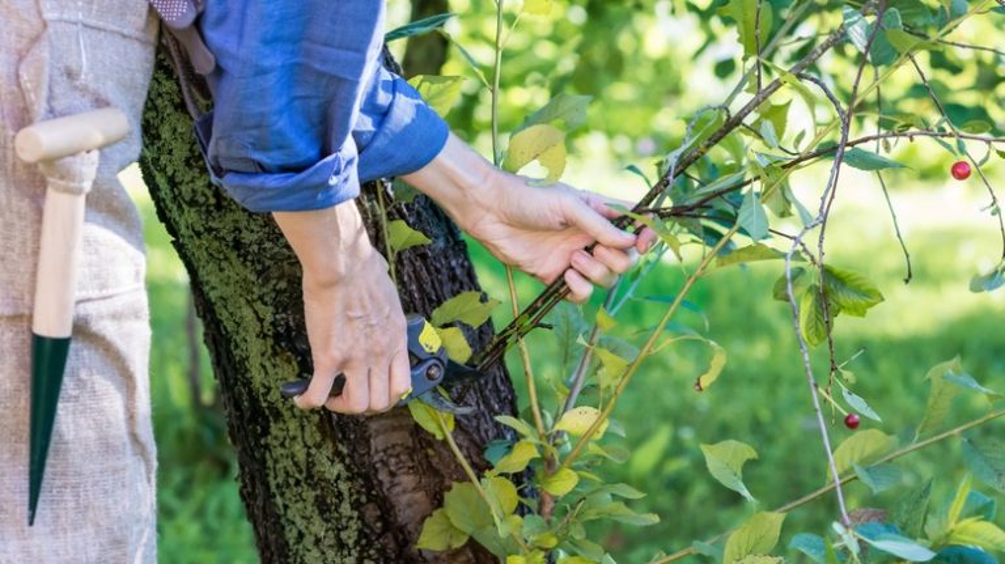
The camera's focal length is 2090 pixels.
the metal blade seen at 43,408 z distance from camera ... 5.5 feet.
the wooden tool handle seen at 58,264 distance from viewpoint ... 5.5 feet.
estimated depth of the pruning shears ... 6.3 feet.
